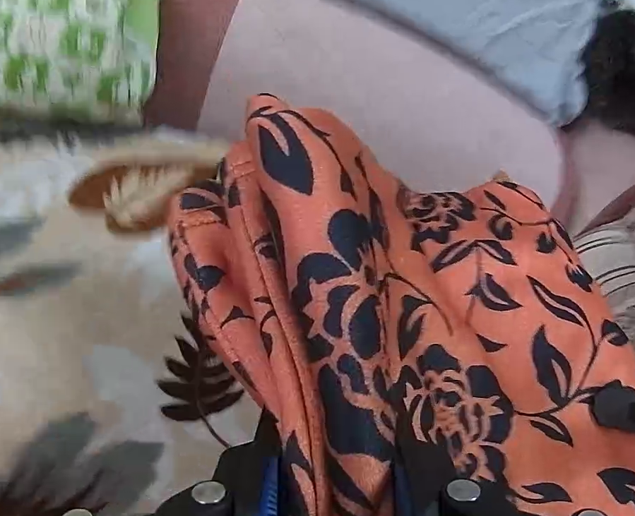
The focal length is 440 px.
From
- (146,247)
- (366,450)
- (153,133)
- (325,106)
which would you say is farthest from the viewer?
(325,106)

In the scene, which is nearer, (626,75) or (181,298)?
(181,298)

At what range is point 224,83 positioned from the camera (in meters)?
0.489

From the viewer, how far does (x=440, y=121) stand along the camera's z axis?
593 mm

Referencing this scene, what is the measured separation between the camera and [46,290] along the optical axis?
25.6 centimetres

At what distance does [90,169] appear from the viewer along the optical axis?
13.98 inches

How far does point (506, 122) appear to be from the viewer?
0.642m

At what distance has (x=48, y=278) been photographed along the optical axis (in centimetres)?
26.2

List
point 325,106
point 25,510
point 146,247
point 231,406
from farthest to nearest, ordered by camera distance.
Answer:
1. point 325,106
2. point 146,247
3. point 231,406
4. point 25,510

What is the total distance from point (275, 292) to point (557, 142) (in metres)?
0.795

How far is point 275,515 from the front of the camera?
76 millimetres

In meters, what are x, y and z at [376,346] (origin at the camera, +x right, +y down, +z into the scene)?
(0.014, 0.021, 0.102)

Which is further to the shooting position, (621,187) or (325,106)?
(621,187)

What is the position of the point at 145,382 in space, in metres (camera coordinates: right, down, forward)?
(-0.107, 0.075, 0.246)

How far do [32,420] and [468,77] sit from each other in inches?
27.31

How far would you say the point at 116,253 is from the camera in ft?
1.008

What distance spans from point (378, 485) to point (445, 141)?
1.928 feet

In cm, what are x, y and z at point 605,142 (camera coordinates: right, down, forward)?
(60.6, -26.1, 75.6)

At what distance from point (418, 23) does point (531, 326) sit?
0.578 meters

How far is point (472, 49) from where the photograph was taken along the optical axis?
2.027 ft

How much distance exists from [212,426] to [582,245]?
0.765 metres

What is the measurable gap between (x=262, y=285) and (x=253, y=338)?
0.046 ft
